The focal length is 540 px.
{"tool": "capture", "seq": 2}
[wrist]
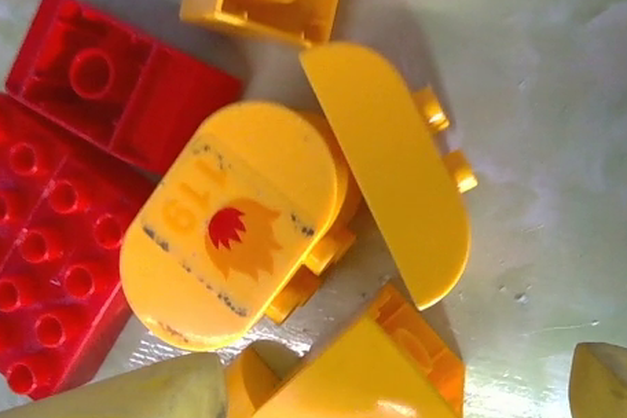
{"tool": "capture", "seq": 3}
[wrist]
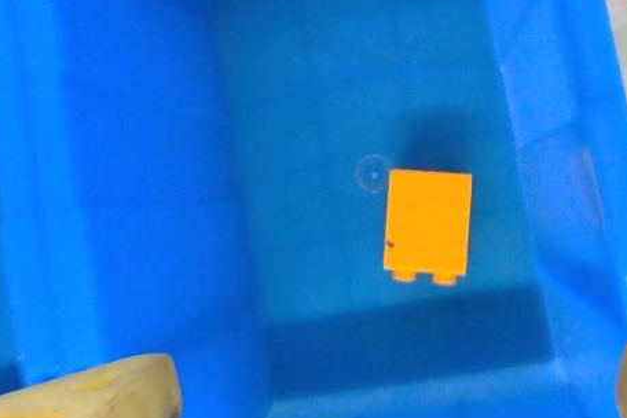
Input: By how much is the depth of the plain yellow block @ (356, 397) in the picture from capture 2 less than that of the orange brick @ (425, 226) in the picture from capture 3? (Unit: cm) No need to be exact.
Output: 8 centimetres.
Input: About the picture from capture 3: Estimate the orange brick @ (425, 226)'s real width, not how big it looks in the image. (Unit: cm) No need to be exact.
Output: 3 centimetres.
